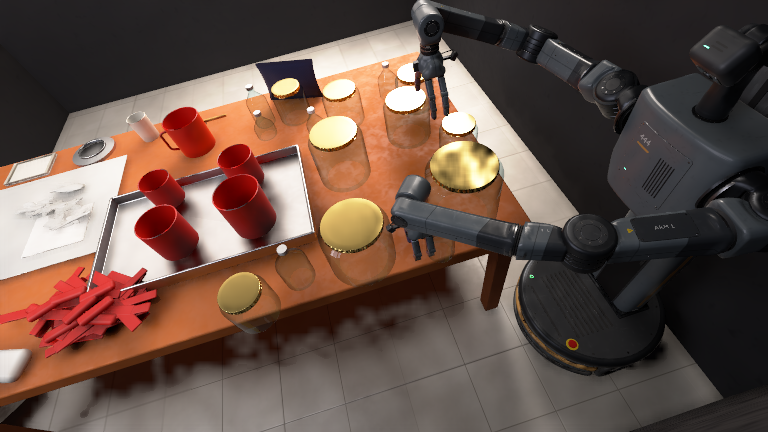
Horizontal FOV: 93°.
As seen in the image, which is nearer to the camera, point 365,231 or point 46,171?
point 365,231

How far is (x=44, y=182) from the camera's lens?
182.0cm

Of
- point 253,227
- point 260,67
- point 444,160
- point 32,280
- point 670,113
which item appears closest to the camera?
point 670,113

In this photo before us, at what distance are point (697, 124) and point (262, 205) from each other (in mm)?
1275

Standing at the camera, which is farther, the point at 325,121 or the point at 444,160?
the point at 325,121

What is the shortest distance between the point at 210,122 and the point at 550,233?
1.826 metres

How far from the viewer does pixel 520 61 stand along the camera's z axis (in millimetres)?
2329

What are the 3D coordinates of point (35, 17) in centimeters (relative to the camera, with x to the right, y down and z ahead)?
(-288.7, -164.4, 303.2)

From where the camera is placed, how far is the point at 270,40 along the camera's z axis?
3658mm

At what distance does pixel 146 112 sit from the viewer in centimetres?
350.0

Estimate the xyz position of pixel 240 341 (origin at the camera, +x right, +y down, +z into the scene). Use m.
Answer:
(-0.784, 0.686, 2.000)

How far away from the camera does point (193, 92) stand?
360.2 cm

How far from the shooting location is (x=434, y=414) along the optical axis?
65.62 inches

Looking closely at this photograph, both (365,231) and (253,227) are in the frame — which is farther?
(253,227)

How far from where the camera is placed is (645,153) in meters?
0.927

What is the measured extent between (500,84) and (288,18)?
2195 millimetres

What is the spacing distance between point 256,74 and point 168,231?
2.807m

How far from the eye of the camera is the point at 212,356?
1.970 meters

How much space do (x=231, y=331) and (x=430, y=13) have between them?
120.5 centimetres

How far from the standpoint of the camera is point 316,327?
198.9 cm

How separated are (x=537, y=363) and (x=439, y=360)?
18.10 inches

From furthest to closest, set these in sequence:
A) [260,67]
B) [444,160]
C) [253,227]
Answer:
[260,67], [253,227], [444,160]

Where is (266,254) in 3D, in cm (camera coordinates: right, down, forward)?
(-44.1, 14.5, 137.5)
